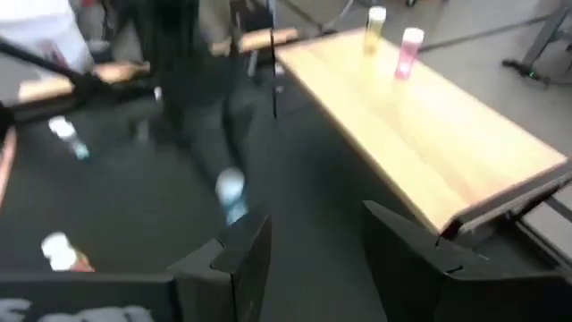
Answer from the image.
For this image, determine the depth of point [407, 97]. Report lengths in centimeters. ~40.2cm
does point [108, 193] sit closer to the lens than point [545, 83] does yes
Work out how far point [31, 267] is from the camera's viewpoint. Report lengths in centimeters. ~39.5cm
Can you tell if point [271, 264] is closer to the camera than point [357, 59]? yes
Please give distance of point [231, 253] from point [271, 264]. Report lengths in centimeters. ~35.0cm
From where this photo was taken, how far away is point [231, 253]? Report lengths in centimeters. ~6.5cm
